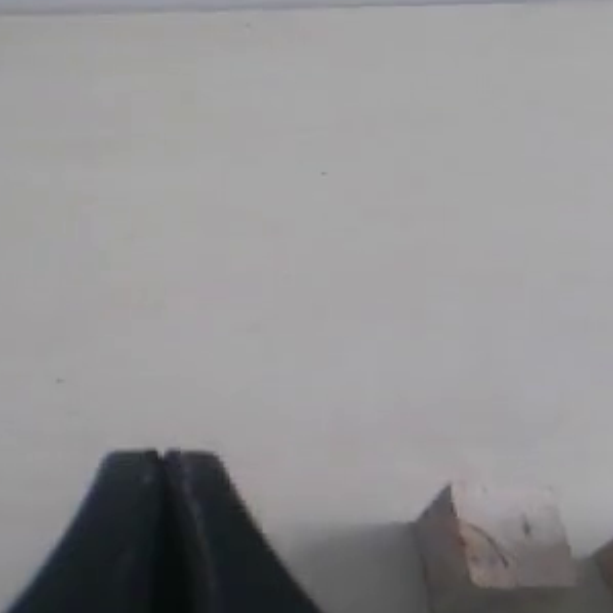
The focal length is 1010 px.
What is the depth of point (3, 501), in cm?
39.0
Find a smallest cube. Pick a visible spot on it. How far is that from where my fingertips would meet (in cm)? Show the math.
Where the fingertips would meet: at (174, 526), depth: about 12.0 cm
Smallest cube: at (495, 548), depth: about 35.9 cm
Ahead = object depth - fingertip depth = 35.9 - 12.0 = 23.9 cm
Right of the fingertips: about 11.7 cm
Down from the fingertips: about 7.1 cm
Distance = sqrt(ahead^2 + right^2 + down^2) = sqrt(23.9^2 + 11.7^2 + 7.1^2) = 27.5 cm
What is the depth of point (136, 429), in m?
0.415
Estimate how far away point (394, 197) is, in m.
0.510
